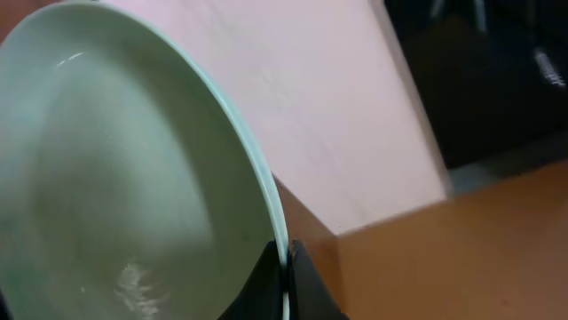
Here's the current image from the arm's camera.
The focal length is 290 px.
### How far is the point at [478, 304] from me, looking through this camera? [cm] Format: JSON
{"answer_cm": 56.9}

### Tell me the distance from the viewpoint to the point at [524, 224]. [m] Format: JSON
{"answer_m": 0.657}

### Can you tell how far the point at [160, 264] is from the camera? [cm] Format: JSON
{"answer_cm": 13.7}

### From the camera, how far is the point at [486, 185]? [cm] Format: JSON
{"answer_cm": 79.2}

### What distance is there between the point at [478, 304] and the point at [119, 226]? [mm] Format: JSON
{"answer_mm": 688}

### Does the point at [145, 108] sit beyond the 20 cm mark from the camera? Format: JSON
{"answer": false}

